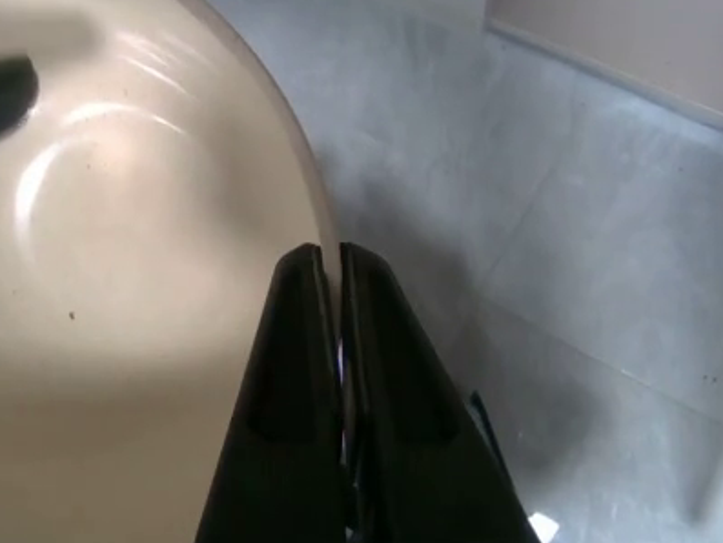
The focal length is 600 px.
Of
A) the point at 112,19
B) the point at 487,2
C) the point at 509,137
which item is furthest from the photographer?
the point at 509,137

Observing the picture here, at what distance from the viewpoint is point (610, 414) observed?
684 millimetres

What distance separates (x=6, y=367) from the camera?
0.547 feet

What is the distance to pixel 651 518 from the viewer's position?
690mm

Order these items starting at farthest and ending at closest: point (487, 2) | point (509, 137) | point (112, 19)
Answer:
1. point (509, 137)
2. point (487, 2)
3. point (112, 19)

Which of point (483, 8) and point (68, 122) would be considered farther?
point (483, 8)

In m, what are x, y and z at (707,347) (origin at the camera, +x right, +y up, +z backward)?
(0.354, -0.079, -0.663)

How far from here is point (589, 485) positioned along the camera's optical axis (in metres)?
0.695

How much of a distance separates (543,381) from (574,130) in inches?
10.84

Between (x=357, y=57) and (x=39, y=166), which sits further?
(x=357, y=57)

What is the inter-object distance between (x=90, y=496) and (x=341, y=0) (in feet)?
2.167

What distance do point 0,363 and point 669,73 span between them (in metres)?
0.576

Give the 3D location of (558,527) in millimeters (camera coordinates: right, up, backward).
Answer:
(221, -292, -705)

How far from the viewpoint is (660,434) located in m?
0.679

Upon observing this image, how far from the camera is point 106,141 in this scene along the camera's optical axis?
16.6cm

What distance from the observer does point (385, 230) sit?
711 millimetres

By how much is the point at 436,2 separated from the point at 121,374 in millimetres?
480

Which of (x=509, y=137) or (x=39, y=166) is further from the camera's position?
(x=509, y=137)

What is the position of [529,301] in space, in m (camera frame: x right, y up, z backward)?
(0.183, -0.034, -0.690)

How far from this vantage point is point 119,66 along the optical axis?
0.150 m

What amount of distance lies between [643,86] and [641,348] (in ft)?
0.898

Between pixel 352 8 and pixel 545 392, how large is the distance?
19.21 inches

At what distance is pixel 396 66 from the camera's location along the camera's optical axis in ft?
2.269
